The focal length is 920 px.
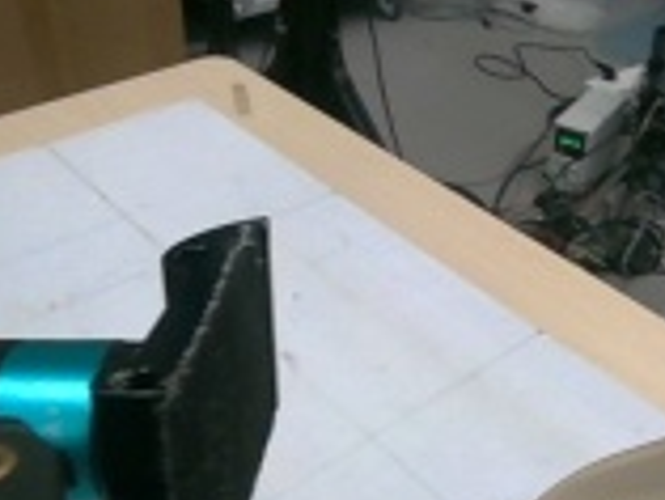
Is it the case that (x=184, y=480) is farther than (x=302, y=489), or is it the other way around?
(x=302, y=489)

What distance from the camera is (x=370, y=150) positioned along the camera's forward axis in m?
0.738

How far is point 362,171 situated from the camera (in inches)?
27.72

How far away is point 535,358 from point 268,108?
372 millimetres

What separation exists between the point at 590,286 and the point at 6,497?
1.780 feet

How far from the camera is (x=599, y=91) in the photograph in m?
2.017

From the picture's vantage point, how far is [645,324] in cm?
54.1

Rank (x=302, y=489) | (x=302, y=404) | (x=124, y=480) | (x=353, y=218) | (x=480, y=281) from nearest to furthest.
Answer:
(x=124, y=480) < (x=302, y=489) < (x=302, y=404) < (x=480, y=281) < (x=353, y=218)

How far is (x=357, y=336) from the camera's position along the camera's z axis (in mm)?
536

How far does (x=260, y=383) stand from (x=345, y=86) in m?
1.618

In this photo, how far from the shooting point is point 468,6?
2.758m

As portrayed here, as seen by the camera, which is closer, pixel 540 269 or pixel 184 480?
pixel 184 480

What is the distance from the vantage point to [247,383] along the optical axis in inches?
3.70

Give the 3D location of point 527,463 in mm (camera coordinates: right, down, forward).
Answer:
(98, 107, 452)

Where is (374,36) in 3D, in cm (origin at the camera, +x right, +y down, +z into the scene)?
(12.2, -58.6, 252.7)

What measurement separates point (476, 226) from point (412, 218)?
0.148 ft

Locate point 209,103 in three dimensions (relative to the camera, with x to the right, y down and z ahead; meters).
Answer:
(-0.105, -0.127, 0.816)

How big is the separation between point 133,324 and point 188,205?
0.129 m

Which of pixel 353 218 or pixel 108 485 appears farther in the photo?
pixel 353 218

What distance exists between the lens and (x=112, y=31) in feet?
7.103

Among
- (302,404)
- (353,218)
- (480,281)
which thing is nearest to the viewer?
(302,404)

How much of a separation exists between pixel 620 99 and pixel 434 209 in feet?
4.733

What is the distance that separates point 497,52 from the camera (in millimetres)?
2474
